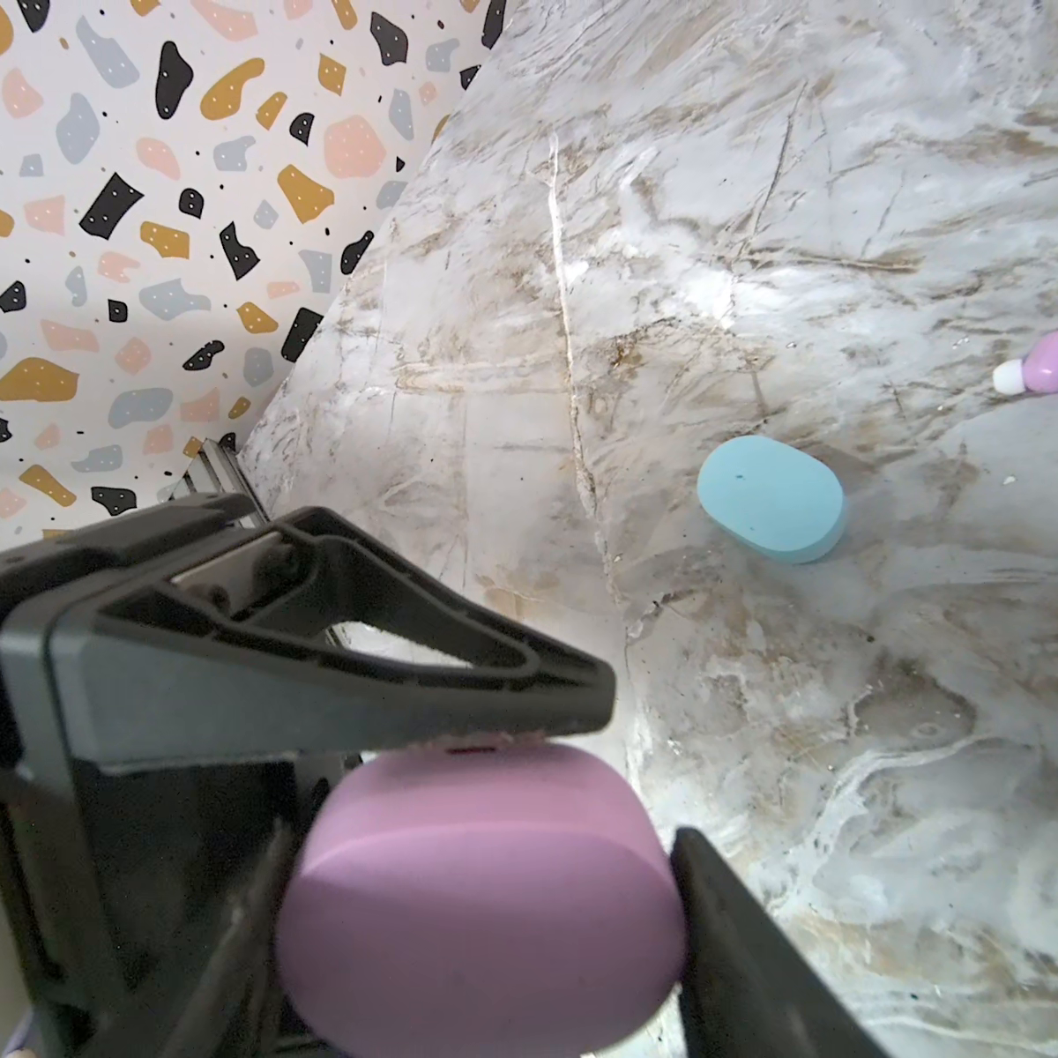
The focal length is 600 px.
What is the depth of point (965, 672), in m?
0.209
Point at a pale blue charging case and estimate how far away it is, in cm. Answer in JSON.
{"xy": [772, 494], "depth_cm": 24.3}
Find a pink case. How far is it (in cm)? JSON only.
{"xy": [479, 923], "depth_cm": 8.1}
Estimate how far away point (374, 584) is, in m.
0.127
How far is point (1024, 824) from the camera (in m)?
0.189
